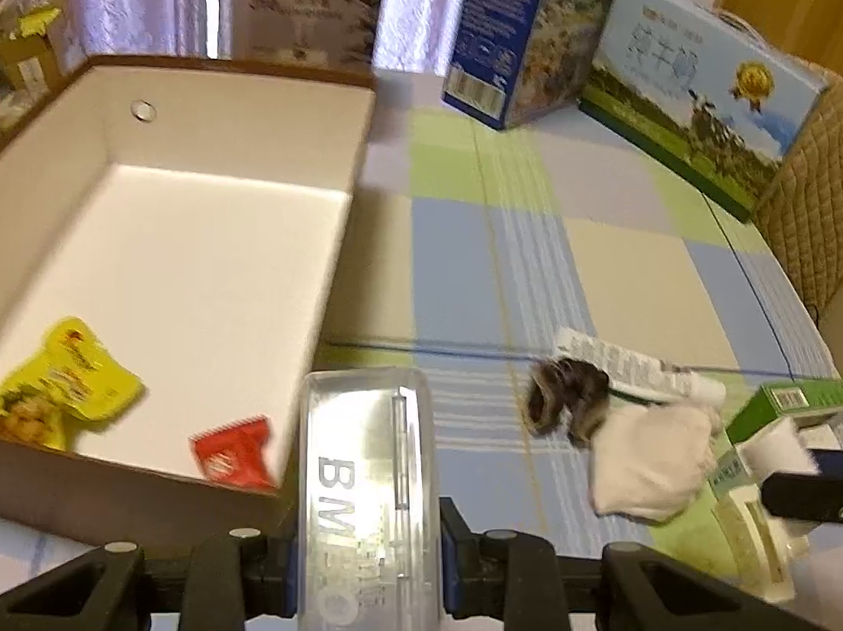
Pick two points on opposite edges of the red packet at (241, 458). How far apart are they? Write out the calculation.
Physical size: about 3.9 cm
Edges: (200, 470), (266, 452)
Size in pixels = sqrt((266 - 200)^2 + (470 - 452)^2) = 68 px
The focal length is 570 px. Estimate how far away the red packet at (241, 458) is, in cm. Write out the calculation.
Distance = focal length * physical size / size in pixels = 570 * 3.9 / 68 = 32.7 cm
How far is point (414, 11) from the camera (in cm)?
129.5
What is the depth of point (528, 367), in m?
0.392
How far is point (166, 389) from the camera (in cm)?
33.8
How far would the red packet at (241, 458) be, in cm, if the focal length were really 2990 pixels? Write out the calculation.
Distance = focal length * physical size / size in pixels = 2990 * 3.9 / 68 = 171.5 cm
